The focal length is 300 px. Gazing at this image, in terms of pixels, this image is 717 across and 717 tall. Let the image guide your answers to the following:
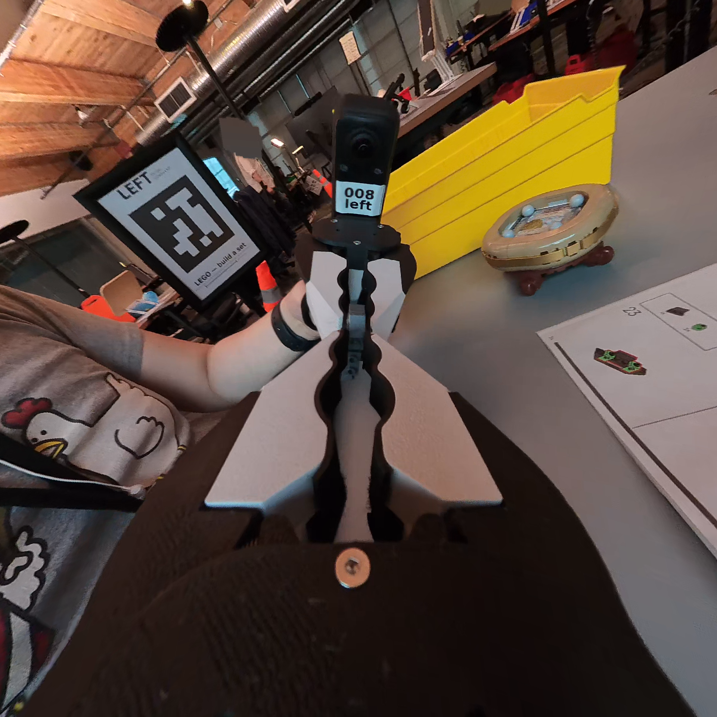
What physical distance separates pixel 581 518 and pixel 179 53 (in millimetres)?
7356

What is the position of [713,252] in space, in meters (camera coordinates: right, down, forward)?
(0.250, -0.075, 0.212)

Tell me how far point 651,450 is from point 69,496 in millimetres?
386

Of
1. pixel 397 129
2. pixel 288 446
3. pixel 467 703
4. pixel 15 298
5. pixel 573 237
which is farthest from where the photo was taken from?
pixel 15 298

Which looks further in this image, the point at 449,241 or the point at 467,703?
the point at 449,241

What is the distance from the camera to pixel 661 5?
2.60m

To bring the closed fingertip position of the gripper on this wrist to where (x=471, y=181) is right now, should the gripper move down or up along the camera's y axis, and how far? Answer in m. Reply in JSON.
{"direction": "up", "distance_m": 0.181}

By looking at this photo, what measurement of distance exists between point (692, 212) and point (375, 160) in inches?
10.43

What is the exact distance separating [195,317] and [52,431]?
7.839ft

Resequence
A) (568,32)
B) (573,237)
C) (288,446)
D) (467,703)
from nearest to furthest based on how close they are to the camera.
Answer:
(467,703), (288,446), (573,237), (568,32)

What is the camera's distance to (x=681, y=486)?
0.13 metres

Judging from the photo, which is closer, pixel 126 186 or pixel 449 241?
pixel 449 241

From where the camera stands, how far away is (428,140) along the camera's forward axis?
2.40 metres

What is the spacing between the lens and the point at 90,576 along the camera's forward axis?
228mm

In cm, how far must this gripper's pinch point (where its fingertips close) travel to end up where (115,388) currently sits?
31.6

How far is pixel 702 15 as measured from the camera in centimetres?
180.6

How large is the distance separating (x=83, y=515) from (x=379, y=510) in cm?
23.9

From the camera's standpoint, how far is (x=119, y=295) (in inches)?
86.48

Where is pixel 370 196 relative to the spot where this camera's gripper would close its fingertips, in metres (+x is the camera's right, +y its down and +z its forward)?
(0.011, -0.119, 0.092)

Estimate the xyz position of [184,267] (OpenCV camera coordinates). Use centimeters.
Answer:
(-40.8, -21.4, 70.5)

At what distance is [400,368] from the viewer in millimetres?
105

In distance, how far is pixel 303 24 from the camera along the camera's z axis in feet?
16.09

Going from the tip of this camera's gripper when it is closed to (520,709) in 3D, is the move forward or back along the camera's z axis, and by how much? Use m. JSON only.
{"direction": "back", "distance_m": 0.116}

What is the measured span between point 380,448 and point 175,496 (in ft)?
0.15

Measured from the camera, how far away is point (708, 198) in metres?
0.25

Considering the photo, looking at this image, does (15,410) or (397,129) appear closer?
(397,129)

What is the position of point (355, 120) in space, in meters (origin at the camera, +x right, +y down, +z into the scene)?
(-0.002, -0.156, 0.197)
